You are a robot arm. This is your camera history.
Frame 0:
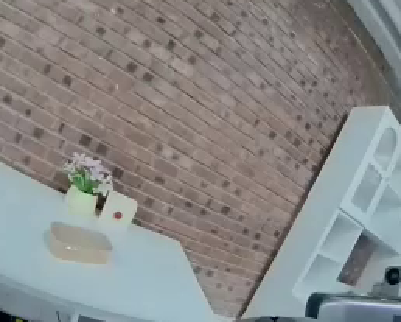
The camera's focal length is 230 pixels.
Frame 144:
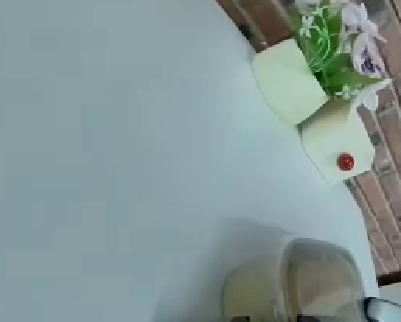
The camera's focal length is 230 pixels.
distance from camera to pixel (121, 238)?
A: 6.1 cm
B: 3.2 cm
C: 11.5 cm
C
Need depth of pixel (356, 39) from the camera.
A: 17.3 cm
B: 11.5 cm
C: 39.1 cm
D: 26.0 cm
D
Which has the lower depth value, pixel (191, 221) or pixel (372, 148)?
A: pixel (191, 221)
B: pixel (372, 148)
A
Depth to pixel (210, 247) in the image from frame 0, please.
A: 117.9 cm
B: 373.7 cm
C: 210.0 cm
A
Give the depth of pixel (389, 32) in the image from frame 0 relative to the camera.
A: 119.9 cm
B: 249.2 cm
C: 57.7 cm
A
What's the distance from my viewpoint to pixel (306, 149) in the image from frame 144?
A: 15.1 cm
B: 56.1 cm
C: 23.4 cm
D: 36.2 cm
D
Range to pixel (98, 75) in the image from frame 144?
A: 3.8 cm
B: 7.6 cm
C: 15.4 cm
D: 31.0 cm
C
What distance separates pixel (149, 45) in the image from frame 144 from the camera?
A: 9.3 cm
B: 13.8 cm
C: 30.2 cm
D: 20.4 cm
D
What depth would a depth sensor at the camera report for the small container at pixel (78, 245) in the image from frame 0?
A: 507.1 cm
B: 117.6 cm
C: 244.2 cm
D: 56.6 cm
D
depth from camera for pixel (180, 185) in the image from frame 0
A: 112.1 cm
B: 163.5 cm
A
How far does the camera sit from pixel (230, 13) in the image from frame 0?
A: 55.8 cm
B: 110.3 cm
B
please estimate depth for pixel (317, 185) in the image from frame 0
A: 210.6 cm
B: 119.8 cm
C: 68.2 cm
B
